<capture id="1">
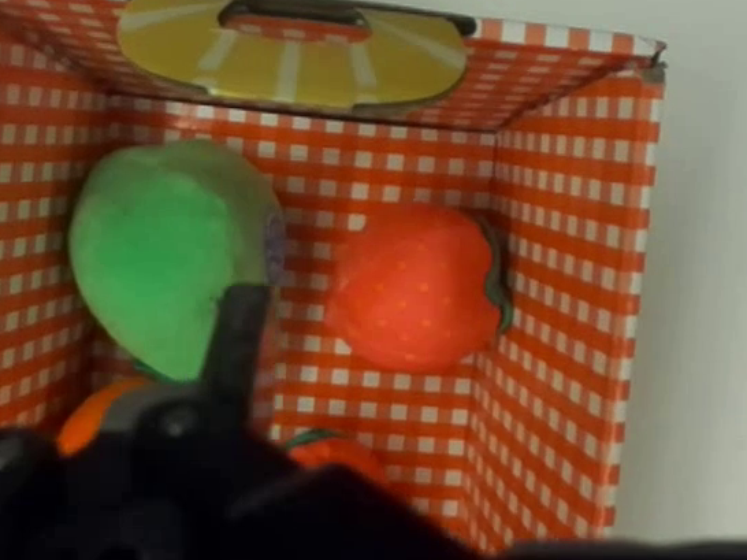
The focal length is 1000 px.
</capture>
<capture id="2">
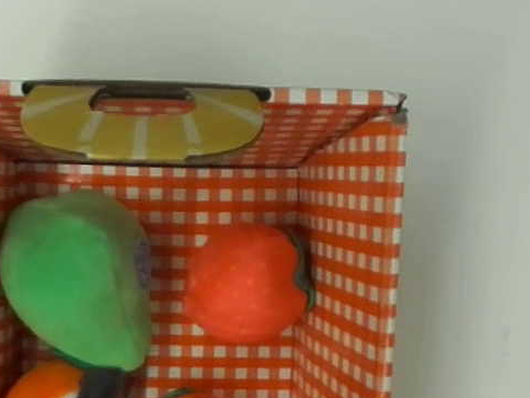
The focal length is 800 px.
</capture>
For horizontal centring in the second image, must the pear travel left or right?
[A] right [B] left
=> A
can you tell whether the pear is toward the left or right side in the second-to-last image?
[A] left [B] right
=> A
